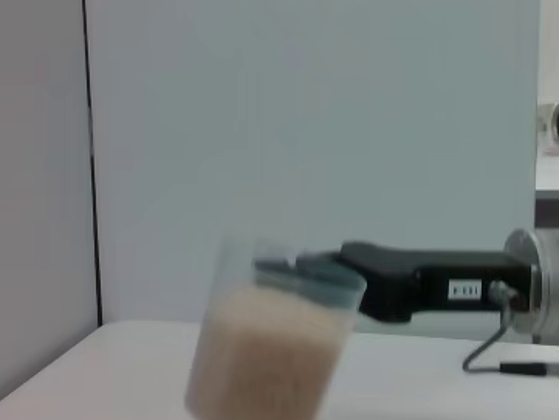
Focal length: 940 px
Input: How far is the spot at pixel (48,302) from where the picture was taken?
Output: about 81.0 centimetres
Input: At which pixel can you see a pale partition, and how far away, in centimeters? Don't guess: give "None" if it isn't shown.
Output: (301,8), 79.5 centimetres
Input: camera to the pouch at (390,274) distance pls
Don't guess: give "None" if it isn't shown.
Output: None
